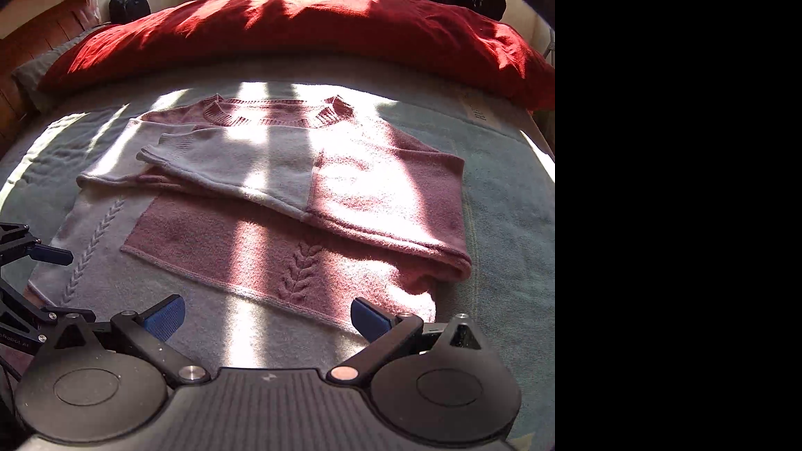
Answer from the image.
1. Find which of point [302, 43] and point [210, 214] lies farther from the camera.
point [302, 43]
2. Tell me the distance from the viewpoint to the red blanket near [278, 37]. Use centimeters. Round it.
41
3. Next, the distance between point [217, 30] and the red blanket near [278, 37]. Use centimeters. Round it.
14
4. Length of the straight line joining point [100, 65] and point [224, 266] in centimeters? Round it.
83
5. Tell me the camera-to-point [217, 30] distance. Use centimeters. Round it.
43
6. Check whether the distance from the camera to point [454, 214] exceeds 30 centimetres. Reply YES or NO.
NO
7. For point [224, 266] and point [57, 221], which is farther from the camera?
point [57, 221]
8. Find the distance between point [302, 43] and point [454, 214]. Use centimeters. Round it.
44
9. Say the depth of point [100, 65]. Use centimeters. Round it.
55
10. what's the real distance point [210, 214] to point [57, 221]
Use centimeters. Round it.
27
